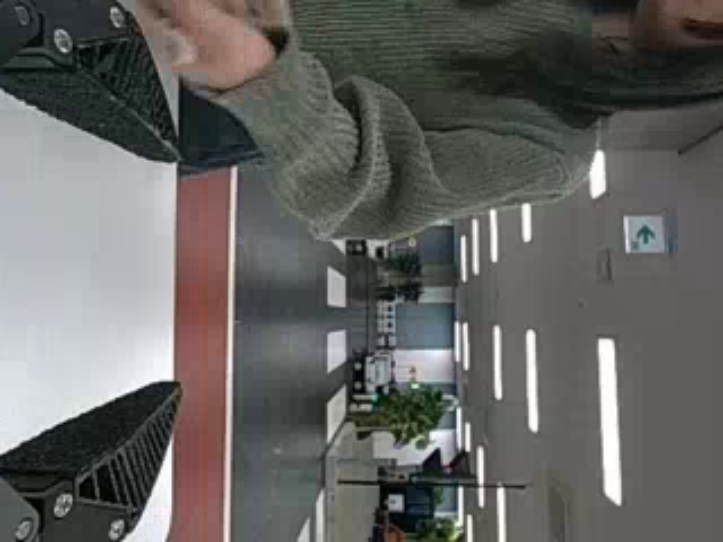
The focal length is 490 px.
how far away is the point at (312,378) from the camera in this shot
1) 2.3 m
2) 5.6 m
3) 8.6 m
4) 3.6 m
2
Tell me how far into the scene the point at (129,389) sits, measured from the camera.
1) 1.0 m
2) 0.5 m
2
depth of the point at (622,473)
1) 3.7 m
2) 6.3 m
1
